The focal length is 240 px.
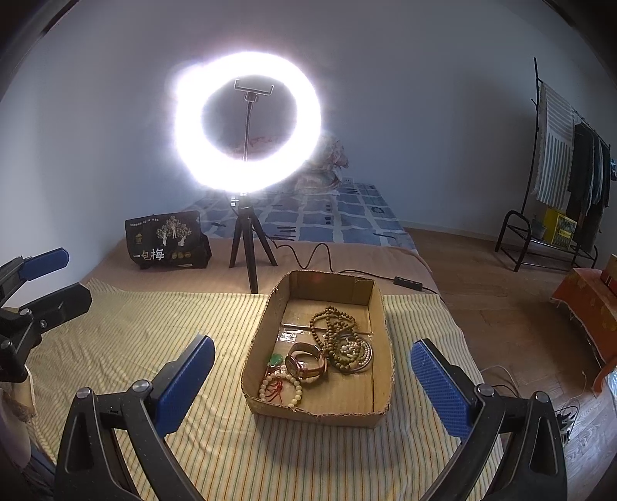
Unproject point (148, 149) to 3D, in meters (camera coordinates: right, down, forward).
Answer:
(-0.630, -0.459, 0.675)

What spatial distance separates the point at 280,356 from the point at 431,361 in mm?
277

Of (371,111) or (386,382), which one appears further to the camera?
(371,111)

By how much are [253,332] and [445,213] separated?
1.787 meters

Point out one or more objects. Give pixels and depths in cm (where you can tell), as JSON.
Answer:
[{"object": "cardboard box", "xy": [380, 349], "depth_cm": 31.4}, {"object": "ring light", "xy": [247, 123]}, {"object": "watch", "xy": [305, 364]}, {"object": "striped cloth", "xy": [154, 339], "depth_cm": 34.0}]

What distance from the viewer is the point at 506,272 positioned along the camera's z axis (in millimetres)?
1203

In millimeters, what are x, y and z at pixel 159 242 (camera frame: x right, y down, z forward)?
(-369, -61, 495)

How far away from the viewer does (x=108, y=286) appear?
0.436m

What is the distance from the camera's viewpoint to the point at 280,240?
0.699 m

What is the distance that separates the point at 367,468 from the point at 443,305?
1.243 feet

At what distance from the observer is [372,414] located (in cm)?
20.4

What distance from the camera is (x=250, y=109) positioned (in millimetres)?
341

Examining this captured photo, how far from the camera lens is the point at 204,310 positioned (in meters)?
0.415

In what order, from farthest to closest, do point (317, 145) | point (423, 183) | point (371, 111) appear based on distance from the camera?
point (423, 183) → point (371, 111) → point (317, 145)

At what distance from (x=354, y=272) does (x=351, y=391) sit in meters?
0.311

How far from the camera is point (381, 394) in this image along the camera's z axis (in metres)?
0.254

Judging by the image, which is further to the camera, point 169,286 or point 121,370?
point 169,286

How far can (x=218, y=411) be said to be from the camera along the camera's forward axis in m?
0.250
